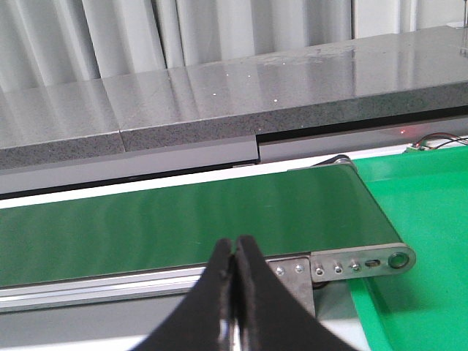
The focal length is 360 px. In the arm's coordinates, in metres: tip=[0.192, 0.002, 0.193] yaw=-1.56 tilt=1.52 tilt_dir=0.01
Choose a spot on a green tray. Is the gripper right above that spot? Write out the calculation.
Green tray: pixel (424, 220)
Going straight down, the gripper lands: below the image
Offset right in the image ≈ 0.194 m
Offset up in the image ≈ 0.263 m
Image right, in the arm's axes = (cos(yaw), sin(yaw)) = (cos(-1.56), sin(-1.56)) = (0.011, -1.000)
Image up, in the arm's axes = (-sin(yaw), cos(yaw)) = (1.000, 0.011)
Move = offset right × image right + offset up × image up = 0.194 × (0.011, -1.000) + 0.263 × (1.000, 0.011) = (0.265, -0.191) m
Goal = tip + move = (0.192, 0.002) + (0.265, -0.191) = (0.457, -0.189) m
Length of the move = √(0.265² + (-0.191)²) = 0.327 m
Lined up (within 0.02 m)? 0.327 ≥ 0.02, so no
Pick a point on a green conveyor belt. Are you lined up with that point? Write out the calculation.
Green conveyor belt: pixel (183, 220)
Going straight down, the gripper lands: below the image
Offset right in the image ≈ -0.069 m
Offset up in the image ≈ 0.223 m
Image right, in the arm's axes = (cos(yaw), sin(yaw)) = (cos(-1.56), sin(-1.56)) = (0.011, -1.000)
Image up, in the arm's axes = (-sin(yaw), cos(yaw)) = (1.000, 0.011)
Move = offset right × image right + offset up × image up = -0.069 × (0.011, -1.000) + 0.223 × (1.000, 0.011) = (0.222, 0.071) m
Goal = tip + move = (0.192, 0.002) + (0.222, 0.071) = (0.414, 0.073) m
Length of the move = √(0.222² + 0.071²) = 0.233 m
Lined up (within 0.02 m)? 0.233 ≥ 0.02, so no
